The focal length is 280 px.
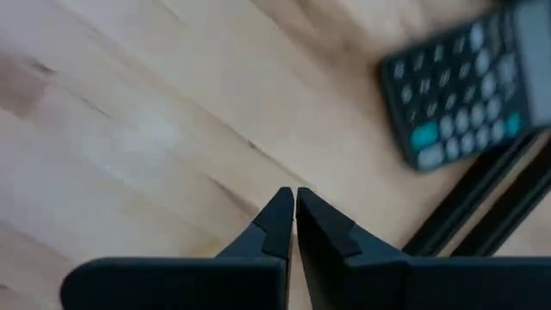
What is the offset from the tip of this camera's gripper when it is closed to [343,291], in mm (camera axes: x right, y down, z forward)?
(4, 9, -52)

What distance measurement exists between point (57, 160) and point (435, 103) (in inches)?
13.04

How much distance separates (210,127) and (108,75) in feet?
0.293

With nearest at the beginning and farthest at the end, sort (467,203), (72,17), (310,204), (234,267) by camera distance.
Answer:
(234,267) → (310,204) → (72,17) → (467,203)

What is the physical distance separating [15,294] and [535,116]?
497mm

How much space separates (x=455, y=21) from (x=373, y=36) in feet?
0.267

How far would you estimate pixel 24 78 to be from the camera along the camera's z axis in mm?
215

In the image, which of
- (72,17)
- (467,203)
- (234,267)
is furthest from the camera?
(467,203)

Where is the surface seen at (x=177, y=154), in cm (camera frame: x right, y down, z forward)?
(-8.5, -0.1, 24.5)

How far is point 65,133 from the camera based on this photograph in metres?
0.227

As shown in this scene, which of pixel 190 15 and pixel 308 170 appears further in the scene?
pixel 308 170

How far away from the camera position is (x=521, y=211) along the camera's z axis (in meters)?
0.295

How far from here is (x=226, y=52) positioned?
23.3cm

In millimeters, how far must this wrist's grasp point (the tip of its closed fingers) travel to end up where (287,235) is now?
41

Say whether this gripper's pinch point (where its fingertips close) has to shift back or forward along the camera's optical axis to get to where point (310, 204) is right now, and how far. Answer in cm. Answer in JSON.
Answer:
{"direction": "back", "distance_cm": 2.1}

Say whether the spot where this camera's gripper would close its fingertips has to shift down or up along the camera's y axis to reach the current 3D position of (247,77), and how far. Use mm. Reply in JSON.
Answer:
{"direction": "up", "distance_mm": 86}

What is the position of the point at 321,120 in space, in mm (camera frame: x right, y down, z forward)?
(43, -32, 258)

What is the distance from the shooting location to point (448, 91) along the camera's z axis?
0.249 meters

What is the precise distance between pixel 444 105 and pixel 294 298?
0.241 metres

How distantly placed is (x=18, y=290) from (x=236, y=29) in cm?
30.0

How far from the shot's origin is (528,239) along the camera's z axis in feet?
1.013

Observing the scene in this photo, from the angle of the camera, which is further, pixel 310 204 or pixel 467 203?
pixel 467 203

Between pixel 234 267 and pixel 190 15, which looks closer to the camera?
pixel 234 267

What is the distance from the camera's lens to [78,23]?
212 mm

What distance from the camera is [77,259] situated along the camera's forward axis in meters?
0.251

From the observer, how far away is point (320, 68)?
0.248 metres

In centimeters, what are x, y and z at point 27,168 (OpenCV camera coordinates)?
(-20.4, 1.0, 22.9)
